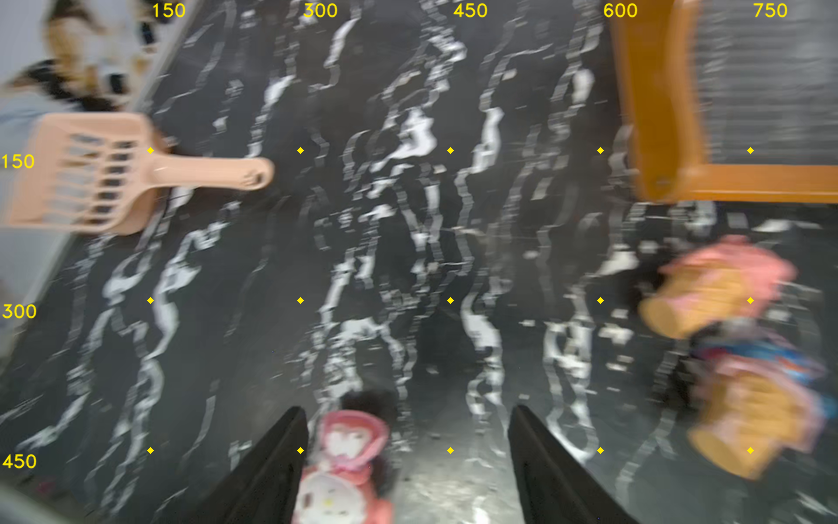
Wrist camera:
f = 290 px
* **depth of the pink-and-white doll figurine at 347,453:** 14.8 cm
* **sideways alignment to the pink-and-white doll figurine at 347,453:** 3.2 cm to the left
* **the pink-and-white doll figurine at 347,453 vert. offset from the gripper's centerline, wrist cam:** 6.3 cm down
